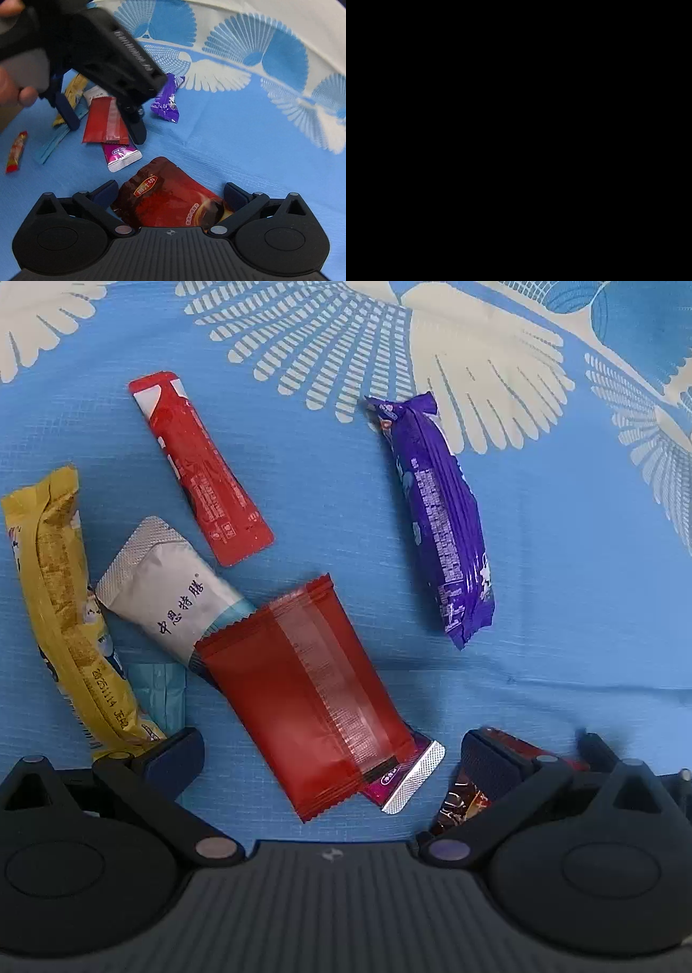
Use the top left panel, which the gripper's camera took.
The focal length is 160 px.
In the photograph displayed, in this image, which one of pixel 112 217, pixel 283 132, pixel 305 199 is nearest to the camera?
pixel 112 217

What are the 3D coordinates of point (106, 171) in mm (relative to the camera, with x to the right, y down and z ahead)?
(-66, 27, 154)

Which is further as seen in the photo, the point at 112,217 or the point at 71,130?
the point at 71,130

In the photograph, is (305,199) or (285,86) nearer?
(305,199)

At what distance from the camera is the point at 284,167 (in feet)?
0.540

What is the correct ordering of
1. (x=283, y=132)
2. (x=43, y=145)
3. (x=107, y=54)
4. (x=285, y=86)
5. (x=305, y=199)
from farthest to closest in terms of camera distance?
1. (x=285, y=86)
2. (x=283, y=132)
3. (x=43, y=145)
4. (x=305, y=199)
5. (x=107, y=54)

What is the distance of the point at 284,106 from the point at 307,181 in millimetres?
163

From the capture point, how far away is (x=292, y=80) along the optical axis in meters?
0.288

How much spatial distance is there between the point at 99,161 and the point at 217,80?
0.245 m

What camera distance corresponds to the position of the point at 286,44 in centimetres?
24.8

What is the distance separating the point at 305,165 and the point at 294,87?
0.239 m

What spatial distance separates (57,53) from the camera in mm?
83

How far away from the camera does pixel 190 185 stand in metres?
0.146

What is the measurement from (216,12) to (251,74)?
0.171 metres

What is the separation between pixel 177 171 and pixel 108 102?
0.127 m

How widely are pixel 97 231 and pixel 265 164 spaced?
18.3 centimetres

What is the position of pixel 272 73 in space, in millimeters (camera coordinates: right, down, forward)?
(239, -170, 302)

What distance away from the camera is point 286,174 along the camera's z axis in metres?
0.158

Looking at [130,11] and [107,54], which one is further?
[130,11]

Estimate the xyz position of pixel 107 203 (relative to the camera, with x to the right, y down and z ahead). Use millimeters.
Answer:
(-48, 43, 107)

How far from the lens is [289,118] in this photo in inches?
9.04

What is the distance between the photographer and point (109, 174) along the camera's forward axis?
0.499 ft

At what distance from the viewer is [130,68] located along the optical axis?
0.300 feet
